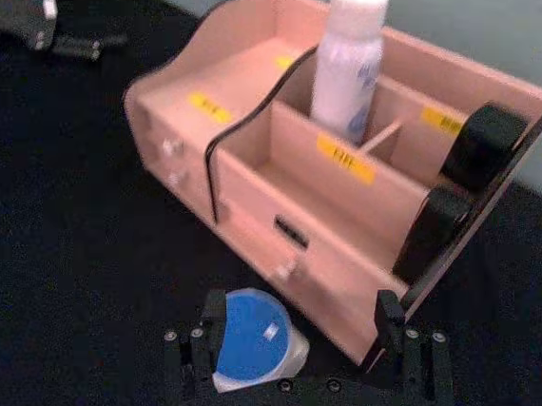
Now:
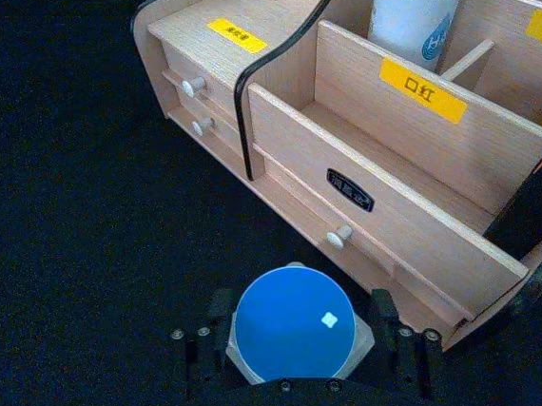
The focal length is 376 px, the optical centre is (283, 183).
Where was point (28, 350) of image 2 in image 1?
[20, 365]
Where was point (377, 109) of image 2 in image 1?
[316, 169]
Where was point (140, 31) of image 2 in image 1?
[130, 101]
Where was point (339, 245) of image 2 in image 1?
[286, 275]
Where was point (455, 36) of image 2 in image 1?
[375, 116]
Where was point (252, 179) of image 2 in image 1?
[217, 221]
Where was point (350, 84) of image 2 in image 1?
[296, 149]
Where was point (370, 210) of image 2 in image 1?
[307, 248]
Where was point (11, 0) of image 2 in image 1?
[9, 58]
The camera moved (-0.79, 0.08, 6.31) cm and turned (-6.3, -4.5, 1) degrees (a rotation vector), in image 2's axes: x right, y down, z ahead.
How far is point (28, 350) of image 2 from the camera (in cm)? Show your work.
Same point in image 1: (20, 365)
Lens distortion: small
Corrected for the turn = (20, 365) rotated by (6.3, 4.5, -1) degrees = (75, 313)
Parallax in x = 75 − 28 = 47 px
Pixels from centre = 75 − 283 = -208 px
Depth = (focal length × move right − pixels from centre × move ahead) / parallax = (376 × (-0.79) − (-208) × 6.31) / 47 = (-297.04 − (-1312.48)) / 47 = 1015.44 / 47 = 21.6 cm
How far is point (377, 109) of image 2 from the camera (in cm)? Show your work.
Same point in image 1: (316, 169)
Lens distortion: small
Corrected for the turn = (316, 169) rotated by (6.3, 4.5, -1) degrees = (346, 126)
Parallax in x = 346 − 377 = -31 px
Pixels from centre = 346 − 283 = 63 px
Depth = (focal length × move right − pixels from centre × move ahead) / parallax = (376 × (-0.79) − 63 × 6.31) / (-31) = (-297.04 − 397.53) / (-31) = -694.57 / (-31) = 22.4 cm
